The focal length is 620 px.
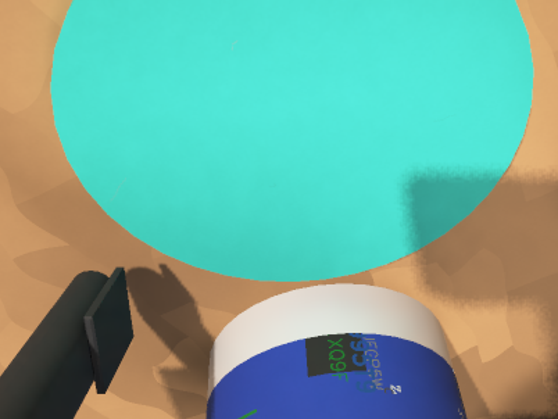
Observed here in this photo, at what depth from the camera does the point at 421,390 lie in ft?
0.462

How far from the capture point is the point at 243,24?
4.09 inches

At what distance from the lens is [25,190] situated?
13.3 centimetres

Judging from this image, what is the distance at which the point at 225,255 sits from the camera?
0.143 m

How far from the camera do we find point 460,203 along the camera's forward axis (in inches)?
5.28

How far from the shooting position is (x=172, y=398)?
191 millimetres

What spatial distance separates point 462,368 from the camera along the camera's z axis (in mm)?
189

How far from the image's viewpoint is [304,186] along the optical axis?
12.9 centimetres
